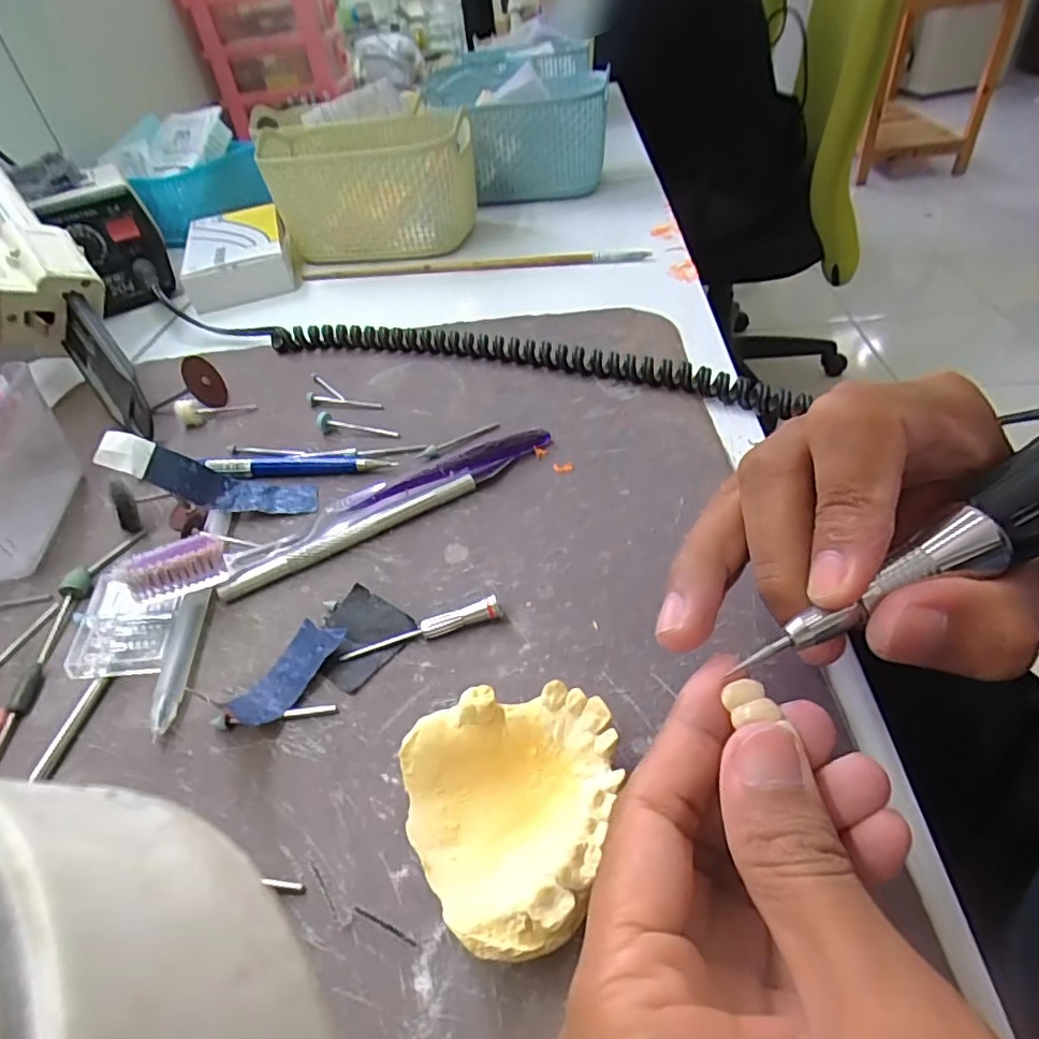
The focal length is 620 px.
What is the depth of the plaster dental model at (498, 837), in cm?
16.7
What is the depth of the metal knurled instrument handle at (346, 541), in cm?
26.8
